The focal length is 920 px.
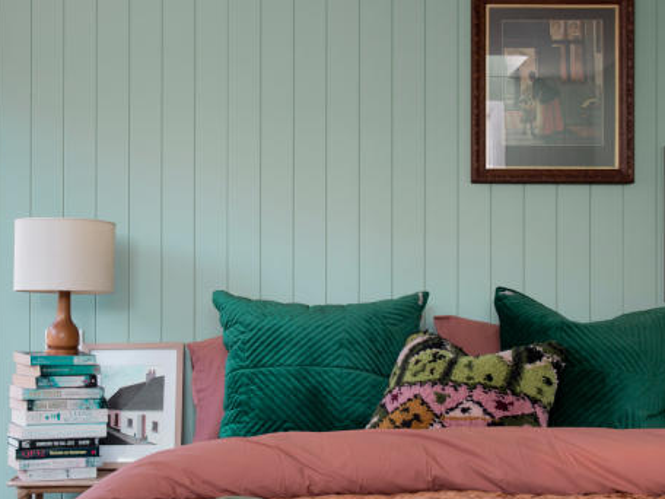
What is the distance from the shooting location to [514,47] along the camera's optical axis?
10.5 ft

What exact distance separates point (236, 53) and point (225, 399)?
46.9 inches

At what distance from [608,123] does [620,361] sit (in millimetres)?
880

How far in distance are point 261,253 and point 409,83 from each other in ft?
2.54

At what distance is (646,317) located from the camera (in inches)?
114

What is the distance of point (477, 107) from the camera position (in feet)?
10.4

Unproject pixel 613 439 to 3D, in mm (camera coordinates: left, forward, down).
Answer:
(-639, 2054, 433)

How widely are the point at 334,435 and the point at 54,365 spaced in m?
1.13

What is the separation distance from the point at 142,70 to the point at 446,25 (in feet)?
3.49

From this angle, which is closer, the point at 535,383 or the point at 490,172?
the point at 535,383

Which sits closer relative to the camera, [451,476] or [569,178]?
[451,476]

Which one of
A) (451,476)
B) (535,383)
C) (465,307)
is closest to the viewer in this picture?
(451,476)

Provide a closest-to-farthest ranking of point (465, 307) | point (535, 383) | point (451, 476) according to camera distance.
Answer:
point (451, 476)
point (535, 383)
point (465, 307)

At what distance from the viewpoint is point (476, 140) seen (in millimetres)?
3172

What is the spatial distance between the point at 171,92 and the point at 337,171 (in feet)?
2.08

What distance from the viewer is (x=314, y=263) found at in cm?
317

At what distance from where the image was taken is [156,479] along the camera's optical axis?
1.87 metres

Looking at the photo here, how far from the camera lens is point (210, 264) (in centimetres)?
318

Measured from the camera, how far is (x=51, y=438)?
2768 millimetres

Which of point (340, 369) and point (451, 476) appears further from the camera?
point (340, 369)

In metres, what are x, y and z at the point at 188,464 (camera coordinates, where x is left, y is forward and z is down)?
(0.30, 1.91, 0.45)

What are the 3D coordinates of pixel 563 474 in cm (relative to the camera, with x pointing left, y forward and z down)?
(-51, 200, 50)

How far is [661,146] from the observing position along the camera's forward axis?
3205mm
